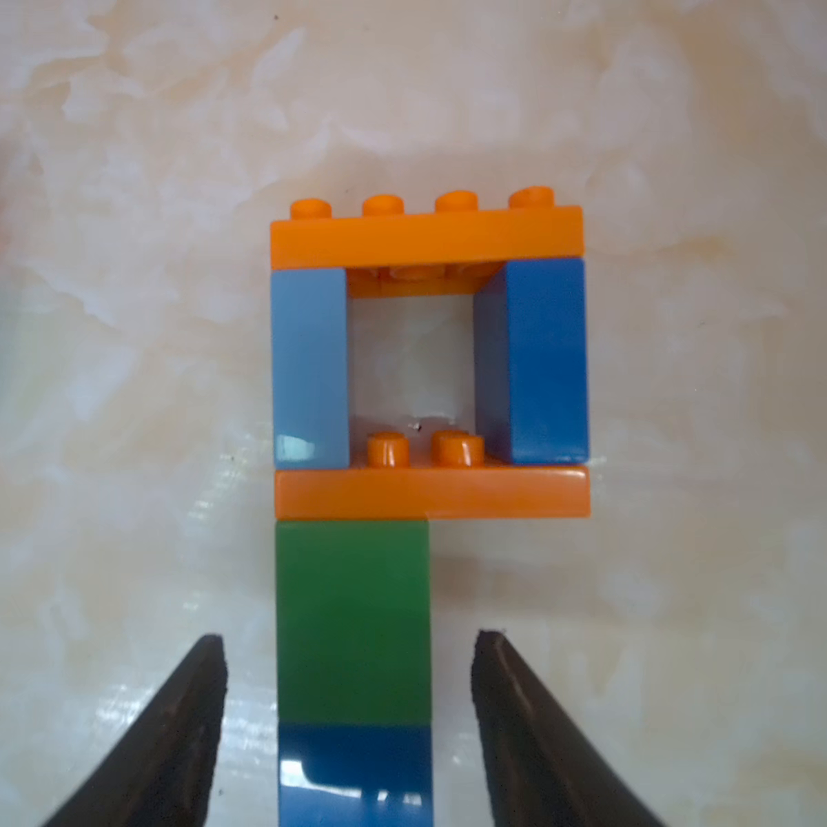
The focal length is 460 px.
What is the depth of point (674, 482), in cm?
12.2
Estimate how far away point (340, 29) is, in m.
0.128
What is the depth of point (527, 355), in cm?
9.5
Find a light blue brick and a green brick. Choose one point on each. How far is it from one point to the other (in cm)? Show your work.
Light blue brick: pixel (311, 394), depth: about 9.6 cm
Green brick: pixel (353, 570), depth: about 9.4 cm
Gap in the image plane: about 3.4 cm
Depth gap = 9.6 - 9.4 = 0.2 cm
Distance = sqrt(gap in the image plane^2 + depth gap^2) = sqrt(3.4^2 + 0.2^2) = 3.4 cm
